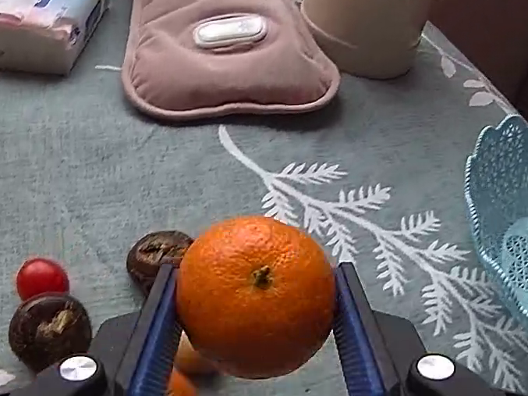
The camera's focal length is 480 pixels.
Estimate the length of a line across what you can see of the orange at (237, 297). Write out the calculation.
Actual size ≈ 3.6 cm
Edges: (176, 297), (334, 297)
Size in pixels = 334 - 176 = 158 px
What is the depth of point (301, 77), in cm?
36.6
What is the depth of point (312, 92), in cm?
36.6
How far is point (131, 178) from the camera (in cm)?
30.8
